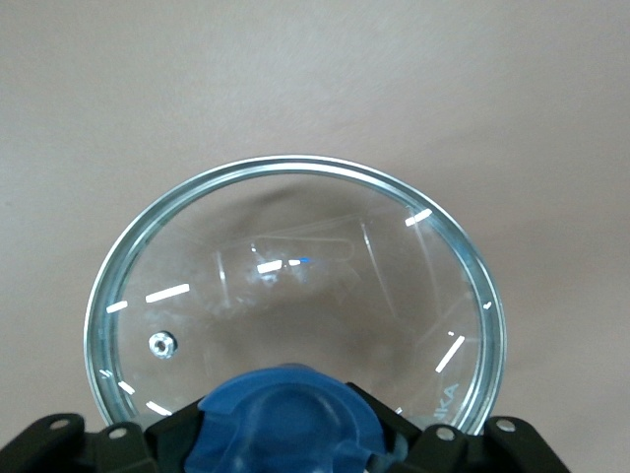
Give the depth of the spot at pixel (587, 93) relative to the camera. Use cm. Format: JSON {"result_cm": 22.8}
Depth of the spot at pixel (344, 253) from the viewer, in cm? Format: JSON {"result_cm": 24.8}
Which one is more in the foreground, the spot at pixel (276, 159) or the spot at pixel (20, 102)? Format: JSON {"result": "spot at pixel (276, 159)"}
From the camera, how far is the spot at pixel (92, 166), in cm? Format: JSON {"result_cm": 23.5}
